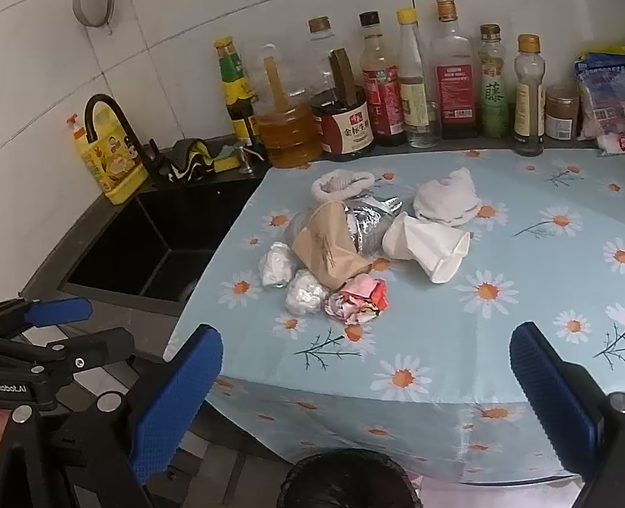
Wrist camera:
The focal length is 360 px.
depth at the spot at column 475, row 314	339 millimetres
d(the spot at column 475, row 314, the spot at column 321, row 372)	169 millimetres
farther from viewpoint the spot at column 212, row 462 vs the spot at column 260, row 11	the spot at column 212, row 462
the spot at column 274, row 442 depth estimate	605 millimetres
depth at the spot at column 584, row 240	345 millimetres
further back: the spot at column 321, row 372 or the spot at column 239, row 338	the spot at column 239, row 338
Distance (the spot at column 274, row 442, the spot at column 239, row 338)	319 millimetres
real distance the spot at column 260, row 11 to the spot at column 584, row 240	669 millimetres
